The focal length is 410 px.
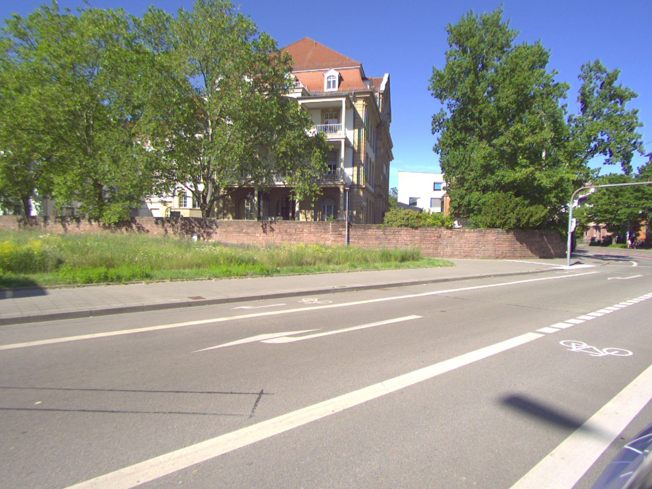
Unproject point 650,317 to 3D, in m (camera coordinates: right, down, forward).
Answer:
(6.63, 1.44, 8.81)

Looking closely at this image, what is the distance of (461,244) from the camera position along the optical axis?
31377 millimetres

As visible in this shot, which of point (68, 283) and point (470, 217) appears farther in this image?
point (470, 217)

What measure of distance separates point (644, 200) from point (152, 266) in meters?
89.8

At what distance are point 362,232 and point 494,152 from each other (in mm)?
13061

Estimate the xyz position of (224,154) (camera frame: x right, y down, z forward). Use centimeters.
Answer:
(-683, -586, 2751)

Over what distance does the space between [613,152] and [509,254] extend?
10.6 metres

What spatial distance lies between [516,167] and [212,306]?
3188 centimetres

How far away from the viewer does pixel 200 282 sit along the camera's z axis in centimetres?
1187

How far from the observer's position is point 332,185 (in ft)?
140

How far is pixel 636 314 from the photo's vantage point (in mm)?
9345

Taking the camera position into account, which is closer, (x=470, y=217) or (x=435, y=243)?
(x=435, y=243)

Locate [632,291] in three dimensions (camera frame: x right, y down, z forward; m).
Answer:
(9.71, 1.44, 13.63)

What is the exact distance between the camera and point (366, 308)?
929 centimetres

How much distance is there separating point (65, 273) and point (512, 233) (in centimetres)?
3112

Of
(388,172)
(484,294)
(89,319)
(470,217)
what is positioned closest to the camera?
(89,319)

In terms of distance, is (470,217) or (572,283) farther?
(470,217)

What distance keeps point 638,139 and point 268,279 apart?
30.4 m

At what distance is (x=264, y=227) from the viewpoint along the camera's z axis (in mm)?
30984

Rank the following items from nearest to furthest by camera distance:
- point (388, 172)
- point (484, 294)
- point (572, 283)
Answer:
point (484, 294), point (572, 283), point (388, 172)

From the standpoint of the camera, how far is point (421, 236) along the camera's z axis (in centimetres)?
3057

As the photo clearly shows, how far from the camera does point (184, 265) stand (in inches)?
552

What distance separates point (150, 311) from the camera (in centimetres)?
833
